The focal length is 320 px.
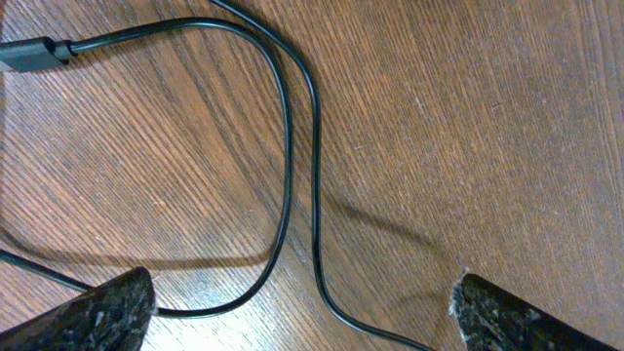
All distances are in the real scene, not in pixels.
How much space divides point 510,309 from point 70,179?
152 millimetres

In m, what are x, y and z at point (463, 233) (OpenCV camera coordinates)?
(0.079, 0.030, 0.165)

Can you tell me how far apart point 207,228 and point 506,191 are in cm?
15.0

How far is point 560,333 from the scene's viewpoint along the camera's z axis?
6.2 cm

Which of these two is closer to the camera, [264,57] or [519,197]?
[264,57]

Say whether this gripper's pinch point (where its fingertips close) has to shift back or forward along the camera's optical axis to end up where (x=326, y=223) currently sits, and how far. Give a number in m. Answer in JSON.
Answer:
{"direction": "forward", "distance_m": 0.053}

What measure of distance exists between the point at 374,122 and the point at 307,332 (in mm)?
112

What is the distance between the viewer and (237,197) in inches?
5.38

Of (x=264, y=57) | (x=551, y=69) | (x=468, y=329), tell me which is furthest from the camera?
(x=551, y=69)

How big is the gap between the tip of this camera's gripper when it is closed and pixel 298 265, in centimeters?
5.7

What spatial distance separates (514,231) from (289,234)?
0.124 meters

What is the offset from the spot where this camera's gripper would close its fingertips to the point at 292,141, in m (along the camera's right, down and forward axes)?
(-0.007, -0.048, 0.037)

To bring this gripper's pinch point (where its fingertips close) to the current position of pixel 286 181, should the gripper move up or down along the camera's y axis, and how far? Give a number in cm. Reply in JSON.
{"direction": "up", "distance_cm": 3.1}

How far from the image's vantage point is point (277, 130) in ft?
0.434

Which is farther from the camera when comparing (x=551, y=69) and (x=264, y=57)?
(x=551, y=69)

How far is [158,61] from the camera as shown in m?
0.117

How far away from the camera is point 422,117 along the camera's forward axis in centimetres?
14.4

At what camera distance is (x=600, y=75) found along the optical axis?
0.156m

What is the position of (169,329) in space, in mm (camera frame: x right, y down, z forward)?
(-67, 71, 146)

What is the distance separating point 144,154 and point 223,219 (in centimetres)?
4.1

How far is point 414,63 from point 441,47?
0.045 feet

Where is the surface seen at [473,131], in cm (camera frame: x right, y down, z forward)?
(7.7, -2.2, 15.0)

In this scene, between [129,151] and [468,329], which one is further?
[129,151]

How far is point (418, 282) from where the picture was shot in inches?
6.62

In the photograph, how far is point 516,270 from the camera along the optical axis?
17.9cm

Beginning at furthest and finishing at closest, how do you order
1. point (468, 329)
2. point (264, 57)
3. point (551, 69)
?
point (551, 69) → point (264, 57) → point (468, 329)

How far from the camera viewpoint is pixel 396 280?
0.165 m
